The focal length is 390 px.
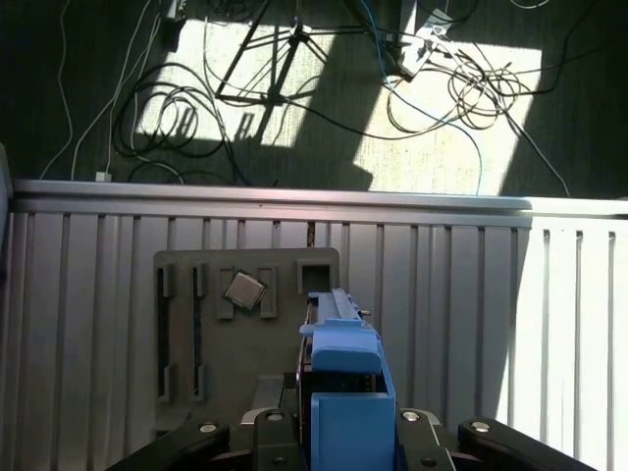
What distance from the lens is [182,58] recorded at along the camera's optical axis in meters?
1.292

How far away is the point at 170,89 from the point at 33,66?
460 millimetres

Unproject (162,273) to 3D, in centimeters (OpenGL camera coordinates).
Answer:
(-16.2, -3.5, -41.4)

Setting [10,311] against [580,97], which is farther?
[580,97]

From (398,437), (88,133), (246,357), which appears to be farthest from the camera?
(88,133)

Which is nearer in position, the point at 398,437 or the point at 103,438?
the point at 398,437

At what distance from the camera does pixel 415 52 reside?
1302mm

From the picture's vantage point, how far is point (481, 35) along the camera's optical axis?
1.319 metres

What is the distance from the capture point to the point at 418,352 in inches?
17.56

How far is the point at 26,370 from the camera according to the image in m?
0.431

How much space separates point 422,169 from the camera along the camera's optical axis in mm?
1314

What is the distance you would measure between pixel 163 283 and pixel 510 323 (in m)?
0.396

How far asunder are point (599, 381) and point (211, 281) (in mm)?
468

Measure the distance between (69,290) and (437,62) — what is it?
4.276 ft

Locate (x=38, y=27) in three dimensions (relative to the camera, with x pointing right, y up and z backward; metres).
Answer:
(-0.920, 0.711, -1.283)

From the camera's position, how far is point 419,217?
45.1 centimetres

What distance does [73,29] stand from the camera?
1.286 metres

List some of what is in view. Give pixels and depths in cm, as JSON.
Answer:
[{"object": "floor", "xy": [78, 88], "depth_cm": 128.1}, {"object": "grey fixture tray", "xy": [186, 324], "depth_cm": 42.6}, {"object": "blue bracket", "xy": [353, 430], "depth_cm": 10.3}]
